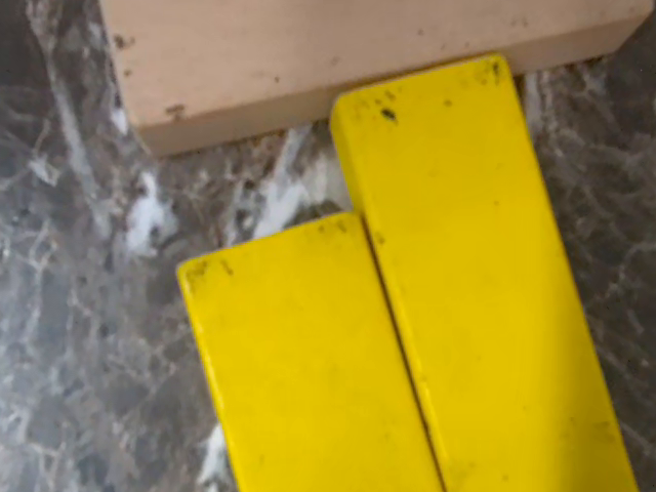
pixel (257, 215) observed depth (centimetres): 12.2
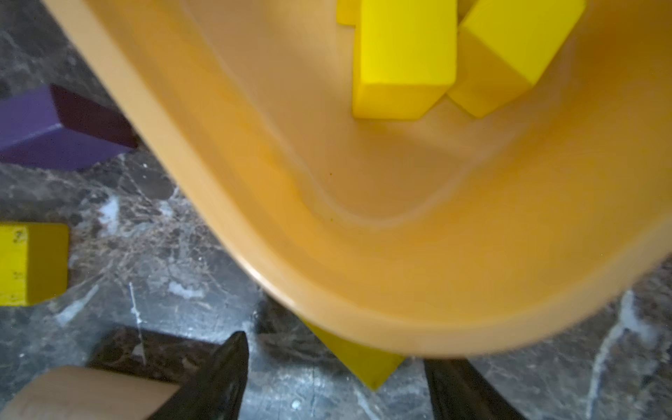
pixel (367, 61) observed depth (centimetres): 7.2
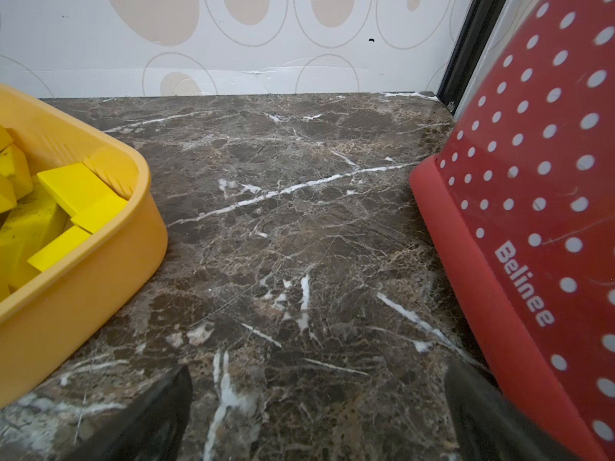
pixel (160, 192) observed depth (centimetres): 24.6
